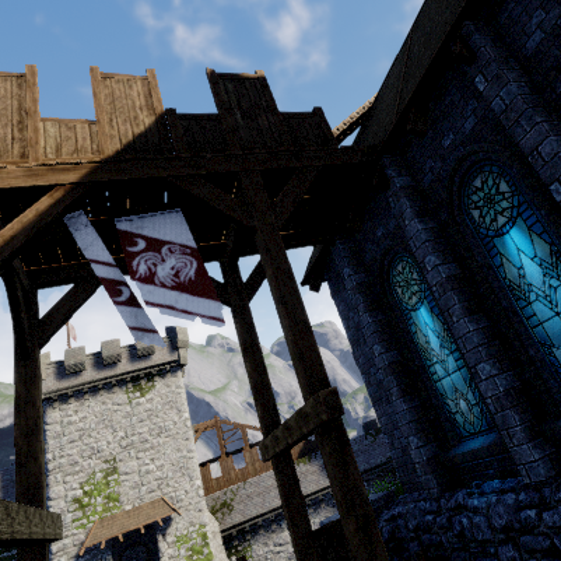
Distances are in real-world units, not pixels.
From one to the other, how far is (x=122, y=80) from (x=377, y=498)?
10.5m

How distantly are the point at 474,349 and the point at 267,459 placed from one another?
423cm

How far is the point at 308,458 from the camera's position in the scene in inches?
1553

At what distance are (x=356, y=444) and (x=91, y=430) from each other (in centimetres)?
2065

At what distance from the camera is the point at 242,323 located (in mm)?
9630

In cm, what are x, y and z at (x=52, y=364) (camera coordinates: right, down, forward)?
(-1716, 601, 3819)

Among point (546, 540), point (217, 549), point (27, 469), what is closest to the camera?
point (546, 540)

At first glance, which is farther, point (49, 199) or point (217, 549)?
point (217, 549)

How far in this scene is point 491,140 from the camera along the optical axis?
628 centimetres

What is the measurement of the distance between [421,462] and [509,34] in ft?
25.9

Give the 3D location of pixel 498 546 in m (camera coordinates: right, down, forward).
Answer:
(3.40, 4.02, 7.15)

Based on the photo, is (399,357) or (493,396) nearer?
(493,396)

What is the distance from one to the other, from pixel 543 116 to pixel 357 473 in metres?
5.10

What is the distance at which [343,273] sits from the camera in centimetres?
1092

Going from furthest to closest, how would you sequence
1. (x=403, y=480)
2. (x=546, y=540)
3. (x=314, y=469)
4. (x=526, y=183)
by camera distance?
1. (x=314, y=469)
2. (x=403, y=480)
3. (x=546, y=540)
4. (x=526, y=183)

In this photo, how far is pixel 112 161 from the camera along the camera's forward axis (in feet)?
23.4

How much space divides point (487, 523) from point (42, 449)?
7.22 metres

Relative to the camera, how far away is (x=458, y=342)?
24.2ft

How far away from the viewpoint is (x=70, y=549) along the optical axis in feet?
112

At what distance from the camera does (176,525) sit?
35738 mm

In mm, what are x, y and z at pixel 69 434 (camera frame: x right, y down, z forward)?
(-15021, 10777, 36837)

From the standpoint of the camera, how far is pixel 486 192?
6.70 metres
